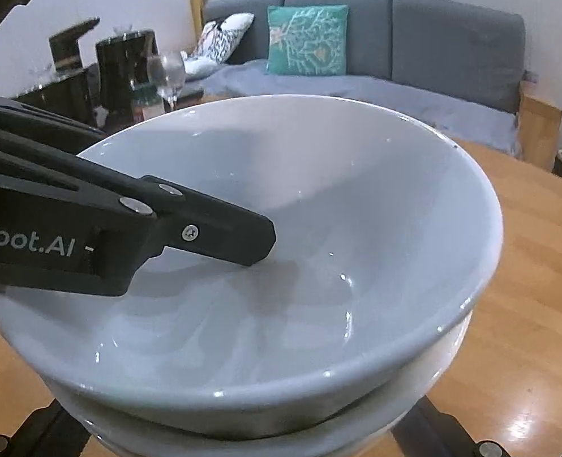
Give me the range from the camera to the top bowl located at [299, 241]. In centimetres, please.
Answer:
That's 12.4 cm.
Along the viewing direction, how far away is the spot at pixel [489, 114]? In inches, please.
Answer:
43.9 in.
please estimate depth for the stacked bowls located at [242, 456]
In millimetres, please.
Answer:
It's about 48 mm away.
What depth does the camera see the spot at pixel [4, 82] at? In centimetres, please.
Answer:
Depth: 113.3 cm.
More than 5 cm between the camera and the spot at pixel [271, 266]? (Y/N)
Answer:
Y.
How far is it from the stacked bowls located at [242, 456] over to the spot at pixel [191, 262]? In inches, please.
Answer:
The distance is about 3.3 in.
